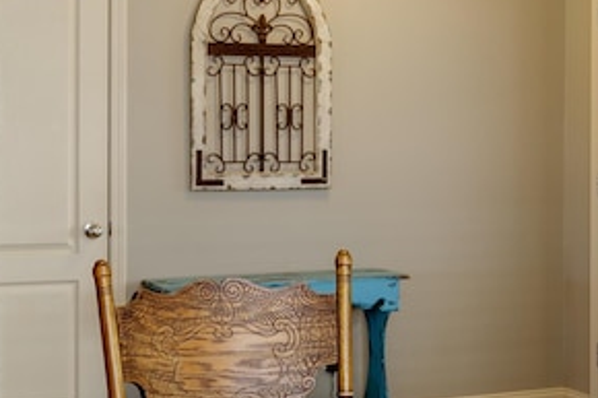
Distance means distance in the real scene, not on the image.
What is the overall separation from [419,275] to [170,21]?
5.02 feet

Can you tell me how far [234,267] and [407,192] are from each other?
85 centimetres

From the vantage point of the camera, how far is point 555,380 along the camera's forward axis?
224 inches

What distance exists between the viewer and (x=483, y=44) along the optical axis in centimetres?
549

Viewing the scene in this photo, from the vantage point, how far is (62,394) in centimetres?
488

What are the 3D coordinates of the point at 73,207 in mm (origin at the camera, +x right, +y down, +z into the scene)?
(-878, 33, 4894)

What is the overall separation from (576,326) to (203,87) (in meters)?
2.01

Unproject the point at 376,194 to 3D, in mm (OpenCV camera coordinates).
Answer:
(332, -18, 5343)

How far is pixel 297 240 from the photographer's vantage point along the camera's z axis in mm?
5205

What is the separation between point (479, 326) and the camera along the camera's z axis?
553cm

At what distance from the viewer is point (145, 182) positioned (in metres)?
4.97

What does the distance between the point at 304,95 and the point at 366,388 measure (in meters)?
1.25

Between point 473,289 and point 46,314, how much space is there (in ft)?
6.14

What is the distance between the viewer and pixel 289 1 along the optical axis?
514 cm

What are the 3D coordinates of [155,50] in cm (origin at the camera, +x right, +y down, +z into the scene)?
(-57, -59, 497)

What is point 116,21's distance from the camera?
491cm

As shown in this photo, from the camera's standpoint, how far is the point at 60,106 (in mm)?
4867

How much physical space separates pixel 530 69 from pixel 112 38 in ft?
6.22
